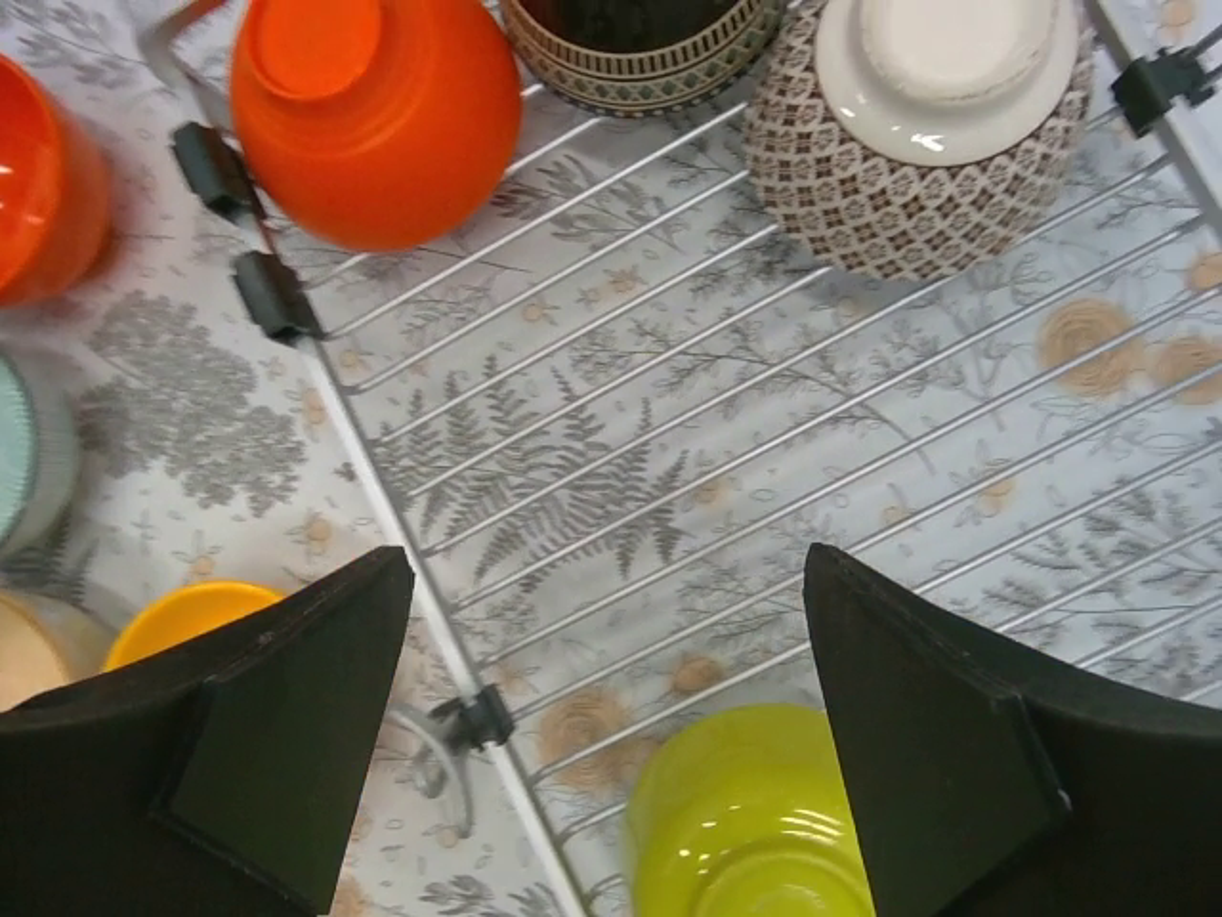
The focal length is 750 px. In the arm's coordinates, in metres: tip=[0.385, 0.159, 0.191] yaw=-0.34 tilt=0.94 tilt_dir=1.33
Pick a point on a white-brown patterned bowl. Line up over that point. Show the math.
White-brown patterned bowl: pixel (875, 214)
Going straight down, the gripper lands at: (664, 536)
Offset right in the picture ≈ 0.072 m
Offset up in the picture ≈ 0.105 m
Picture right, in the arm's axes = (cos(yaw), sin(yaw)) = (cos(-0.34), sin(-0.34)) = (0.943, -0.333)
Picture up, in the arm's axes = (-sin(yaw), cos(yaw)) = (0.333, 0.943)
Move = offset right × picture right + offset up × picture up = 0.072 × (0.943, -0.333) + 0.105 × (0.333, 0.943) = (0.103, 0.075) m
Goal = tip + move = (0.385, 0.159) + (0.103, 0.075) = (0.488, 0.234) m
Length of the move = √(0.103² + 0.075²) = 0.127 m
Lined up before the move (within 0.02 m)? 0.127 ≥ 0.02, so no
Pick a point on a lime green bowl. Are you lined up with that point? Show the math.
Lime green bowl: pixel (739, 822)
Going straight down, the gripper lands at: (664, 536)
Offset right in the picture ≈ 0.028 m
Offset up in the picture ≈ -0.083 m
Picture right, in the arm's axes = (cos(yaw), sin(yaw)) = (cos(-0.34), sin(-0.34)) = (0.943, -0.333)
Picture up, in the arm's axes = (-sin(yaw), cos(yaw)) = (0.333, 0.943)
Move = offset right × picture right + offset up × picture up = 0.028 × (0.943, -0.333) + (-0.083) × (0.333, 0.943) = (-0.001, -0.088) m
Goal = tip + move = (0.385, 0.159) + (-0.001, -0.088) = (0.384, 0.071) m
Length of the move = √((-0.001)² + (-0.088)²) = 0.088 m
Lined up (within 0.02 m)? 0.088 ≥ 0.02, so no
